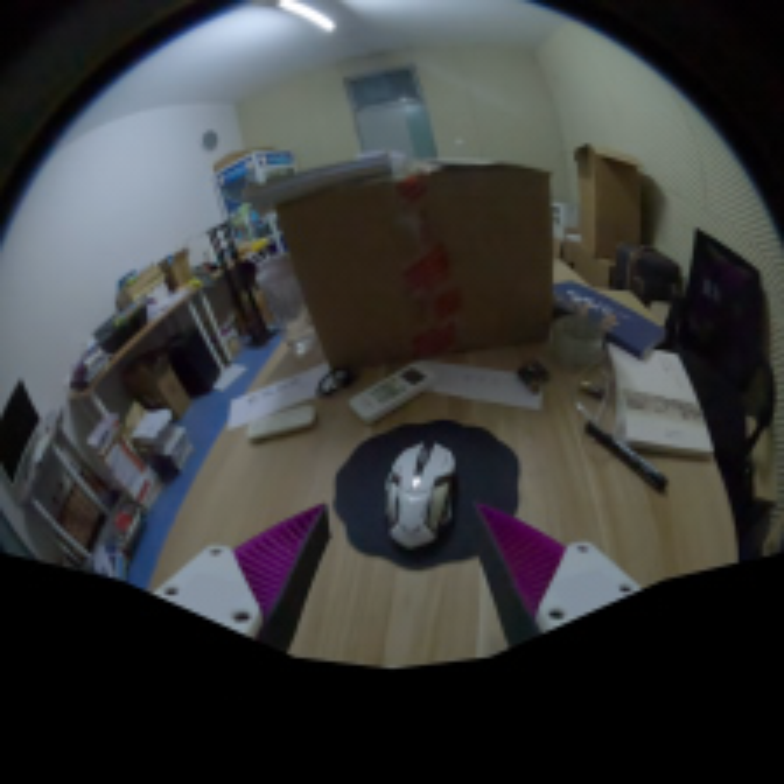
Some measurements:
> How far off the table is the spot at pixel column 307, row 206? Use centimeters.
29.4
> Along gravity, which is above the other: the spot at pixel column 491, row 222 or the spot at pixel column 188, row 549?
spot at pixel column 491, row 222
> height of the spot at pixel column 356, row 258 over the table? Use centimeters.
19.6
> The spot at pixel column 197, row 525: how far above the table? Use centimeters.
0.0
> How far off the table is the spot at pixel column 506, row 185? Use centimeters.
28.1
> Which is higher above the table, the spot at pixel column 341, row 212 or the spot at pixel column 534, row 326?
spot at pixel column 341, row 212
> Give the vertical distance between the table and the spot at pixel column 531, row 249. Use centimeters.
17.5
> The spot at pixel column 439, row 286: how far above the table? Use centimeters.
13.0
